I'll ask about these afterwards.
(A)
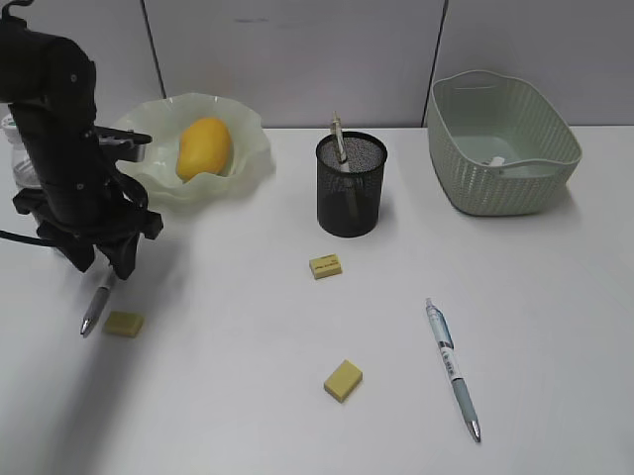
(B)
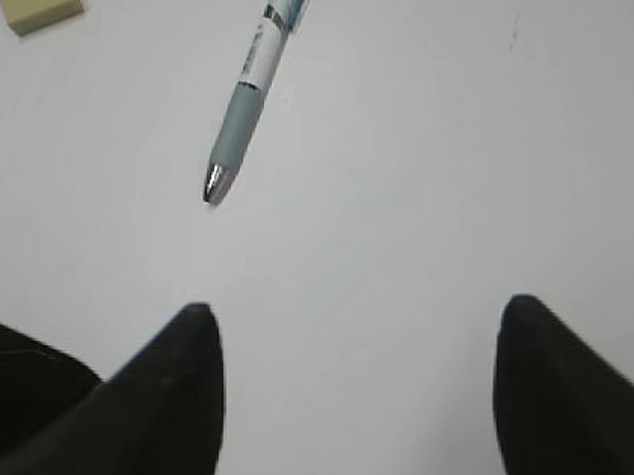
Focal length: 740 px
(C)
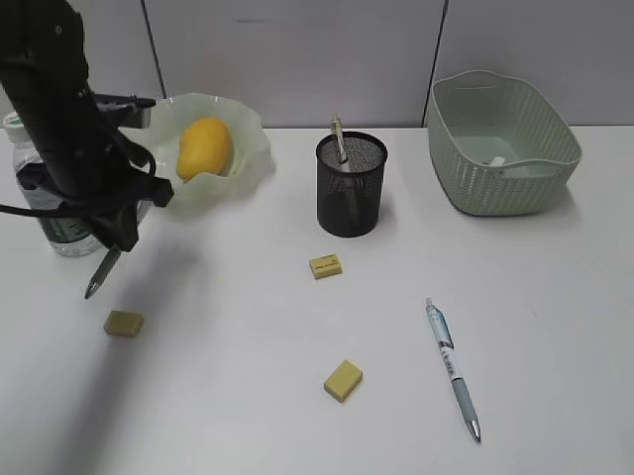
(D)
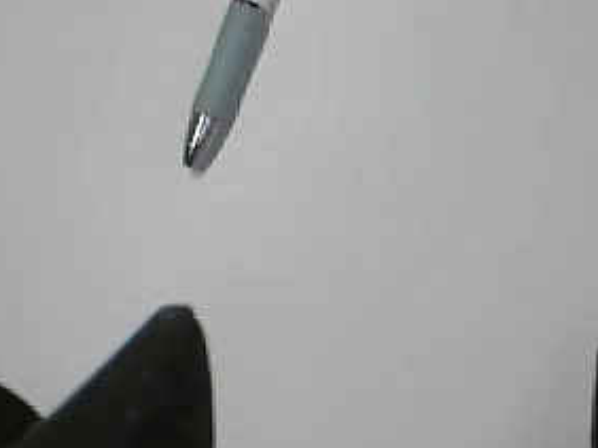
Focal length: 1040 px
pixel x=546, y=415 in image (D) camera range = 29.3 centimeters
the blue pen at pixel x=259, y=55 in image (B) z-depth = 32.5 centimeters
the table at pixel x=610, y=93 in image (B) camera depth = 32.1 centimeters
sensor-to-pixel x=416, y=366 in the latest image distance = 30.0 centimeters
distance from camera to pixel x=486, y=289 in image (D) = 30.3 centimeters
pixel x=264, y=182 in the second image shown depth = 32.2 centimeters
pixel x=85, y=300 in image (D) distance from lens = 31.6 centimeters
